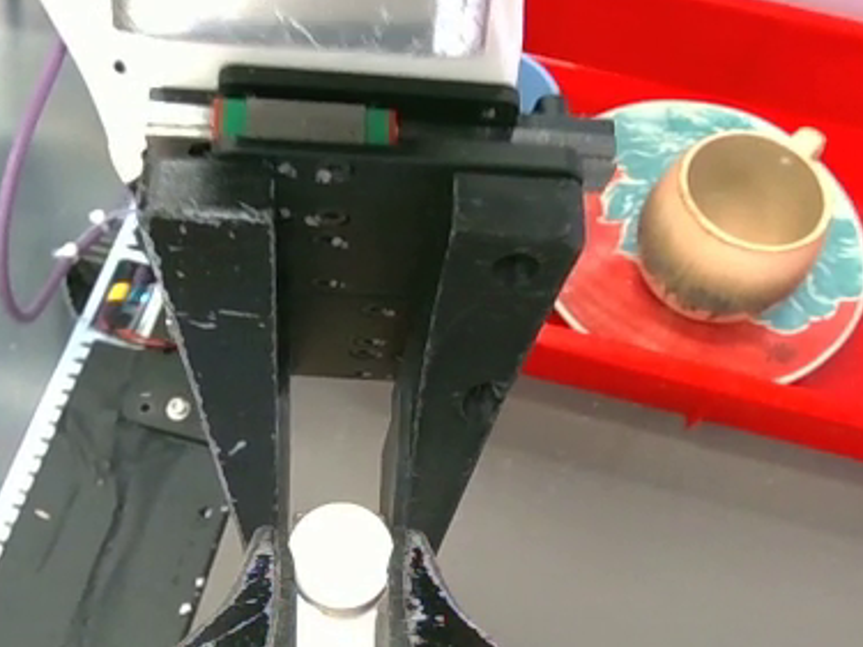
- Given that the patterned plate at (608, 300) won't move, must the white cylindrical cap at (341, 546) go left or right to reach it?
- right
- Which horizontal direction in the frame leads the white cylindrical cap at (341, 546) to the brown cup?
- right
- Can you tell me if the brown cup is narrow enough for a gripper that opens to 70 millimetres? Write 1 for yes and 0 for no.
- 0
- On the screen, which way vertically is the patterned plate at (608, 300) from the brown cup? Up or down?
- down
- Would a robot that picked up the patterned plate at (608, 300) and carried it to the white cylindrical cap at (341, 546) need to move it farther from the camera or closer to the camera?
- closer
